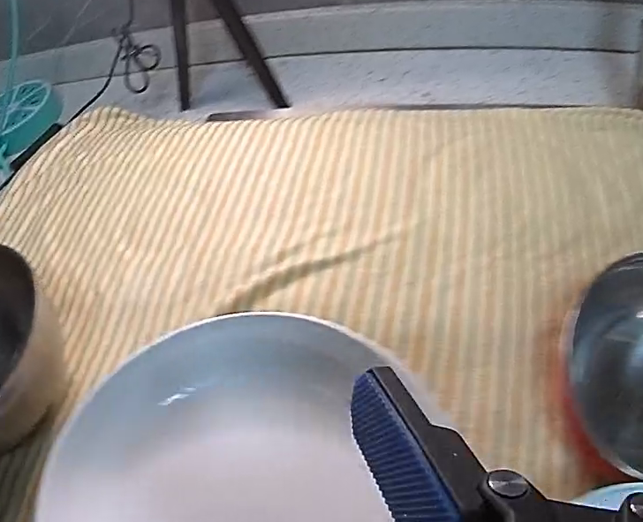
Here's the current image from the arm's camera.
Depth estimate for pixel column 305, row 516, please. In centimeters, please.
22.5
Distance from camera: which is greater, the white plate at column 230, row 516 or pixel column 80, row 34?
pixel column 80, row 34
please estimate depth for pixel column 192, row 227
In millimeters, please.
372
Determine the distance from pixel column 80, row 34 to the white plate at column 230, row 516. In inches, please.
22.6
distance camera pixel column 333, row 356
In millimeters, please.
248
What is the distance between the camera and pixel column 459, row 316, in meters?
0.296
